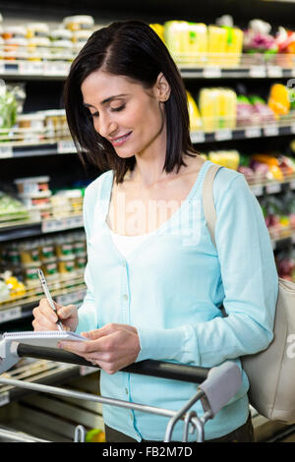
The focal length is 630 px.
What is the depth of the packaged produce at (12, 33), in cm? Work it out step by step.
Edge pixels: (2, 33), (26, 31)
Physical size ≈ 10.0 cm
Size in the image = √((26 - 2)² + (33 - 31)²) = 24 px
Distance = focal length × physical size / size in the image = 630 × 10.0 / 24 = 262.5 cm
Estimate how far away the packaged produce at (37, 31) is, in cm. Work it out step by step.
Edge pixels: (26, 29), (49, 29)
Physical size ≈ 10.1 cm
Size in the image = 49 - 26 = 23 px
Distance = focal length × physical size / size in the image = 630 × 10.1 / 23 = 276.7 cm
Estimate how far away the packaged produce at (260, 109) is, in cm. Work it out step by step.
Edge pixels: (251, 95), (270, 123)
Physical size ≈ 21.4 cm
Size in the image = √((270 - 251)² + (123 - 95)²) = 34 px
Distance = focal length × physical size / size in the image = 630 × 21.4 / 34 = 396.5 cm
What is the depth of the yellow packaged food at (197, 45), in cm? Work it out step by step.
Edge pixels: (197, 23), (197, 63)
Physical size ≈ 22.0 cm
Size in the image = 63 - 23 = 40 px
Distance = focal length × physical size / size in the image = 630 × 22.0 / 40 = 346.5 cm
